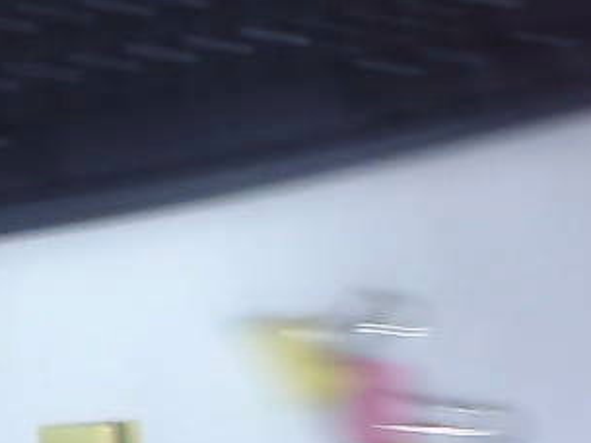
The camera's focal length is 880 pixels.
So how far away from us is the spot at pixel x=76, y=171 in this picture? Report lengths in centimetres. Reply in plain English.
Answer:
The spot at pixel x=76, y=171 sits about 25.3 centimetres away.
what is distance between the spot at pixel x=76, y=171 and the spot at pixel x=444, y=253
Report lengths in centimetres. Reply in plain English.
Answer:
It's about 11.9 centimetres.
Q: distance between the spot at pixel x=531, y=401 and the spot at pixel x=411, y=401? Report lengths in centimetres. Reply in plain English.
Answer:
approx 3.6 centimetres
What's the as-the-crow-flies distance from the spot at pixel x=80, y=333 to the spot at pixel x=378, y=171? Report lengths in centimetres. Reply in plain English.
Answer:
11.1 centimetres or so.
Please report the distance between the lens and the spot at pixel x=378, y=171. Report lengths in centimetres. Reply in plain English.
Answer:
It's roughly 29.7 centimetres from the lens.
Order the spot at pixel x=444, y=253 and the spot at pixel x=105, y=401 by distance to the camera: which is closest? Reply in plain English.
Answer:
The spot at pixel x=105, y=401 is nearer.
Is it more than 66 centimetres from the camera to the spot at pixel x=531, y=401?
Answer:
No.
